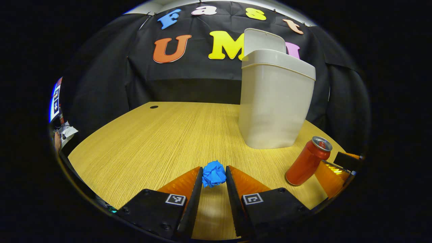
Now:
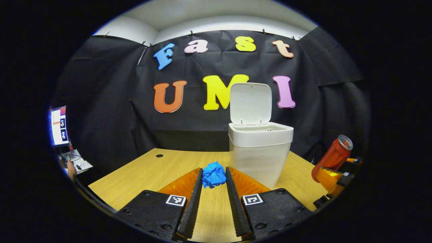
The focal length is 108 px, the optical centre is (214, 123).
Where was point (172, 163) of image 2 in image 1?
[168, 112]
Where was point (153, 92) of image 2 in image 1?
[154, 47]
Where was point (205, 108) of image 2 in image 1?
[210, 57]
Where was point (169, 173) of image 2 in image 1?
[163, 120]
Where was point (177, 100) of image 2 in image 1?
[179, 51]
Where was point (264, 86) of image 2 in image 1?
[278, 37]
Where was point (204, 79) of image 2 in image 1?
[210, 33]
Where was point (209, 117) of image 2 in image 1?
[214, 66]
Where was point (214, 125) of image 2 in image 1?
[219, 73]
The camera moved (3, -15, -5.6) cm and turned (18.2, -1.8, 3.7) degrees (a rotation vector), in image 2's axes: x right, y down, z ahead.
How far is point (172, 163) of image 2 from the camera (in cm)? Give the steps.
Same point in image 1: (168, 112)
Lens distortion: too large to triangulate
Depth by eye: about 53.7 cm
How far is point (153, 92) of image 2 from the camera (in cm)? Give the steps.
Same point in image 1: (154, 47)
Lens distortion: too large to triangulate
Depth by eye: about 76.1 cm
